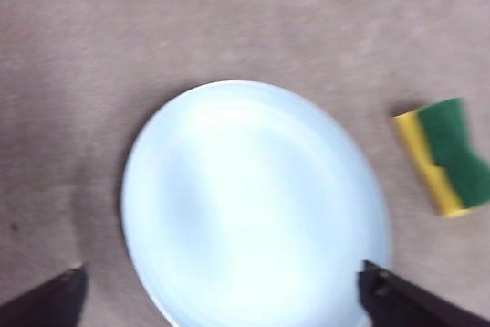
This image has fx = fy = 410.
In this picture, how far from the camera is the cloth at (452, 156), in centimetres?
36.6 cm
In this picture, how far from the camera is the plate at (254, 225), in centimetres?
30.5 cm
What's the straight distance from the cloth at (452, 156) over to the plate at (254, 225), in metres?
0.196 m
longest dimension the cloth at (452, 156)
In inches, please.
3.9 in
